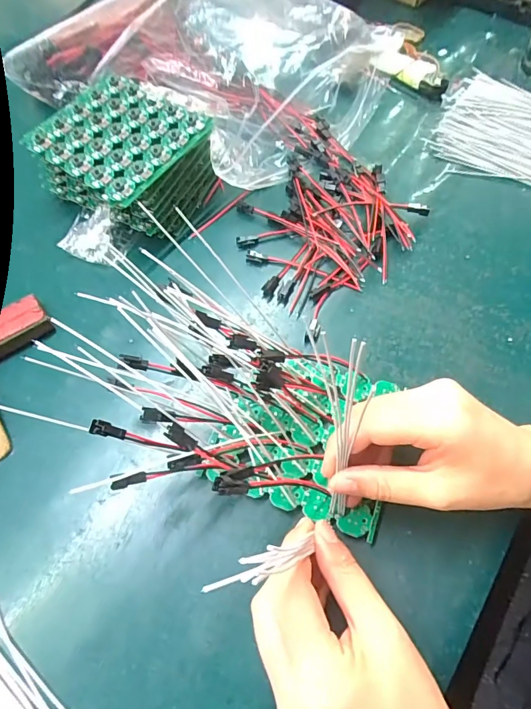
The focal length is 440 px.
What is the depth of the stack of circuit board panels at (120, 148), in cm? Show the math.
Endpoints: (45, 119), (209, 201)
Actual size ~ 16.0 cm
Size in the image = sqrt((209 - 45)**2 + (201 - 119)**2) = 183 px
Depth = focal length * actual size / size in the image = 440 * 16.0 / 183 = 38.5 cm
